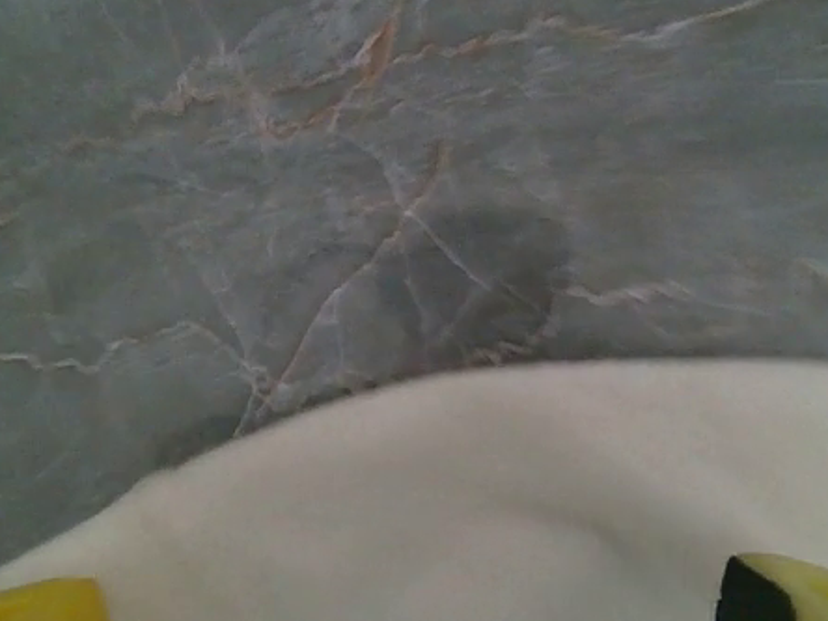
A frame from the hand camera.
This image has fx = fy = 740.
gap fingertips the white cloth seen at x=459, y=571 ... 2cm
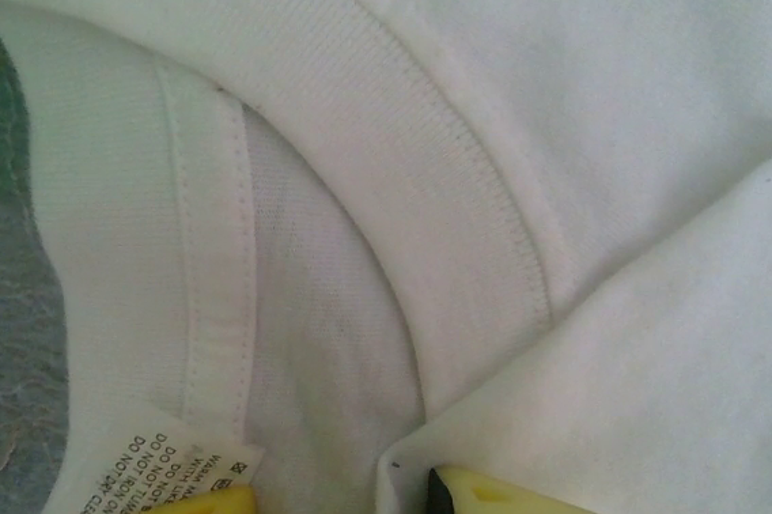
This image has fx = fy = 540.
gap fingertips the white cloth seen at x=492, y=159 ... 6cm
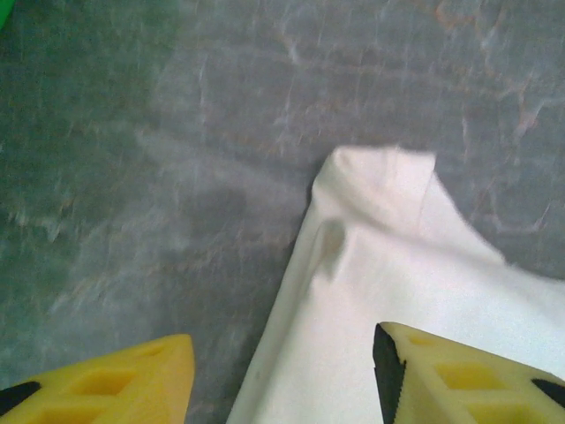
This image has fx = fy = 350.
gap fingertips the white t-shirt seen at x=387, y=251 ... 8cm
